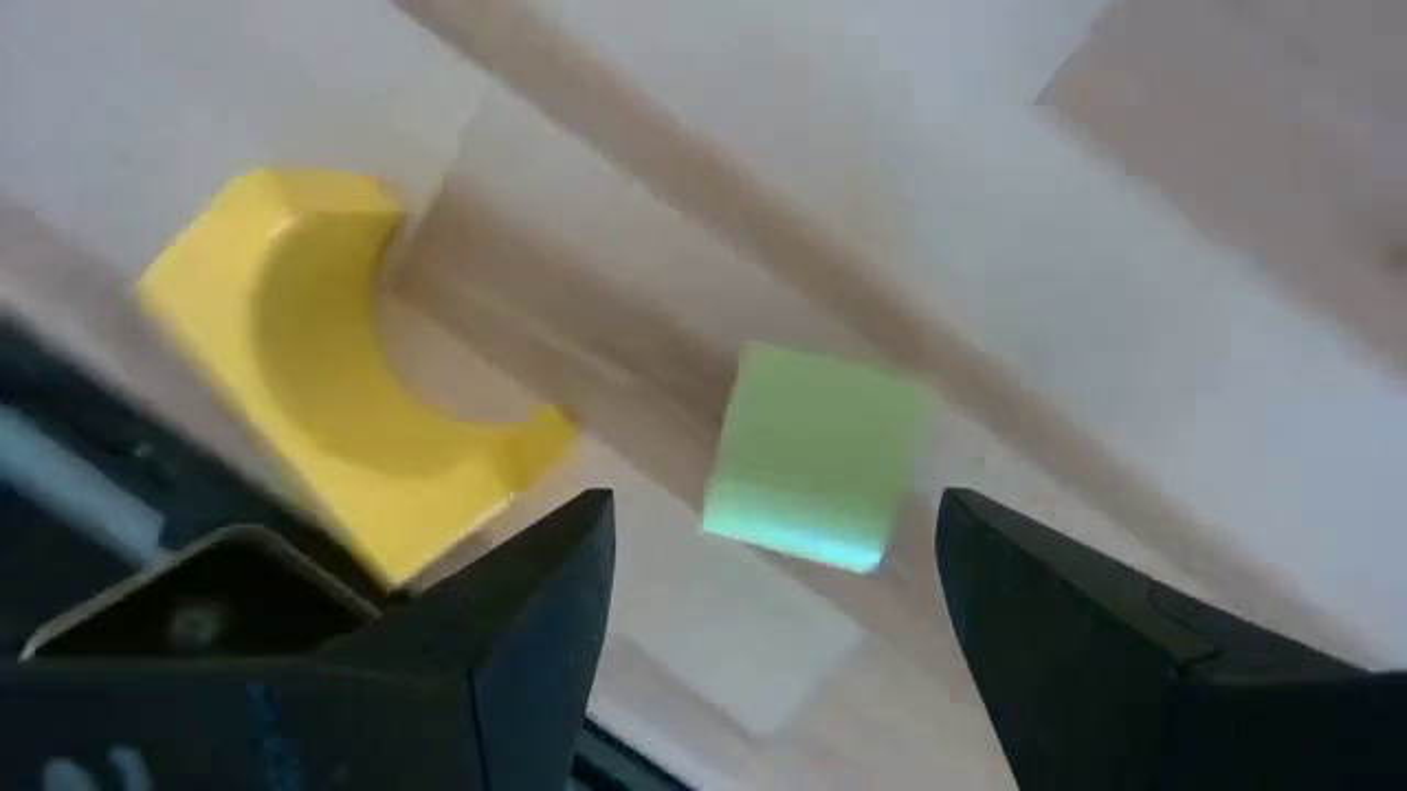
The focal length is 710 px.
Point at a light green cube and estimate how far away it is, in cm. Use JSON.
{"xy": [814, 458], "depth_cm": 11.5}
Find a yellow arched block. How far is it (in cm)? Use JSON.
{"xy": [348, 368], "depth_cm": 12.8}
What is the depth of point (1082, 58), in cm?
10.8
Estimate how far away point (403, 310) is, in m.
0.129
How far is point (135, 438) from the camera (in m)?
0.141
